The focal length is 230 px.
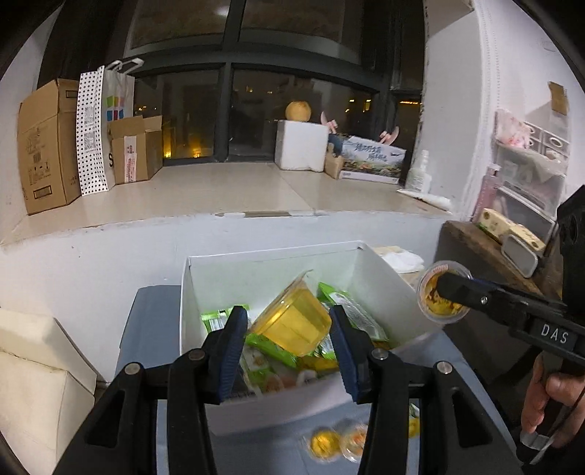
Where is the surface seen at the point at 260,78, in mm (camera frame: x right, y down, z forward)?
(-113, -703, 700)

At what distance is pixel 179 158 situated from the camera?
78.2 cm

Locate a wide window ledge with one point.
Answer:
(227, 194)

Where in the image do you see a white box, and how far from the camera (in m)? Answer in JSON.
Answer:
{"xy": [227, 278], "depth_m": 0.322}

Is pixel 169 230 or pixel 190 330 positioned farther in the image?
pixel 169 230

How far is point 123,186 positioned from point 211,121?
433 mm

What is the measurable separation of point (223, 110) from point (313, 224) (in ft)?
2.065

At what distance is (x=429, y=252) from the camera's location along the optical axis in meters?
0.649

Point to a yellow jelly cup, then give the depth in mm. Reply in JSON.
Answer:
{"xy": [293, 325], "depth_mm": 123}

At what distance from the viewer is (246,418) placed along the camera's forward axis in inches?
6.58

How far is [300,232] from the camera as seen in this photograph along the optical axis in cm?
46.1

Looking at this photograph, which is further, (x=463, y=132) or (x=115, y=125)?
(x=463, y=132)

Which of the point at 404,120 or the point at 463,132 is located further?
the point at 404,120

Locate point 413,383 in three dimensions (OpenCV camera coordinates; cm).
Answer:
(4.5, 4.7, 6.2)

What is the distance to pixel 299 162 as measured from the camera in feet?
2.471

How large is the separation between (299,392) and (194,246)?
13.22 inches

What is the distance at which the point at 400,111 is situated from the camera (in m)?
0.803

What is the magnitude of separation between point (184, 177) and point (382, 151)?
2.305 ft

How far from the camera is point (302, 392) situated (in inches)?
6.29

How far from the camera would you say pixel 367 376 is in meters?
0.069

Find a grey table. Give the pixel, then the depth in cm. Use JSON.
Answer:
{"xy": [146, 322], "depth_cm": 31.5}
